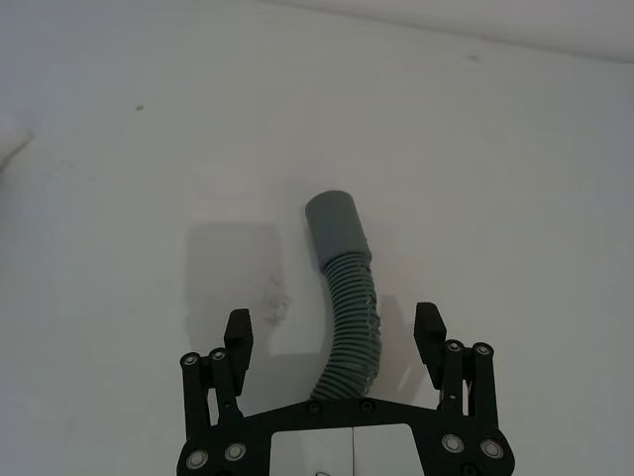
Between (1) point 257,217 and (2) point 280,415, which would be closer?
(2) point 280,415

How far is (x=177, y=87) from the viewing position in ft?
0.911

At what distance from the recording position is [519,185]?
270 millimetres

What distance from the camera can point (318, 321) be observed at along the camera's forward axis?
21.1 centimetres

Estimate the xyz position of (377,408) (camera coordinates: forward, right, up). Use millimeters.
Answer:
(114, 17, -50)

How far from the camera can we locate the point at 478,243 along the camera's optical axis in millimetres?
245

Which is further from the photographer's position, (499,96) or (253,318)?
(499,96)

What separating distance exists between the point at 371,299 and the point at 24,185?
0.708 feet

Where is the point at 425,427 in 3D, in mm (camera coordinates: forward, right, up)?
(107, 29, -53)

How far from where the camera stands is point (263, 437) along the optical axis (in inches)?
4.21

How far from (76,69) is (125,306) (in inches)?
7.35

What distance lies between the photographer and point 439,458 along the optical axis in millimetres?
99

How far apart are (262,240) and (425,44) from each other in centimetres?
23.4

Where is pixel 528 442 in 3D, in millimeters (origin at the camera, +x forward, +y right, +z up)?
(191, 104, -102)

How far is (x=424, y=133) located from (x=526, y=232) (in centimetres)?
9.8

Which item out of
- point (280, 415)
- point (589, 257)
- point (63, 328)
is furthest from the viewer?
point (589, 257)

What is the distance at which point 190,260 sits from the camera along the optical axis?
22.1 centimetres

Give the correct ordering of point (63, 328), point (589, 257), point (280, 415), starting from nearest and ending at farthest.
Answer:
1. point (280, 415)
2. point (63, 328)
3. point (589, 257)

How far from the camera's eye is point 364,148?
0.890ft

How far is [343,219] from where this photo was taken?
8.09 inches

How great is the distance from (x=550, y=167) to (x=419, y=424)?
0.247 m

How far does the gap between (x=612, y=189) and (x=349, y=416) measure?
27.7 cm

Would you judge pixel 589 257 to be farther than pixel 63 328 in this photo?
Yes
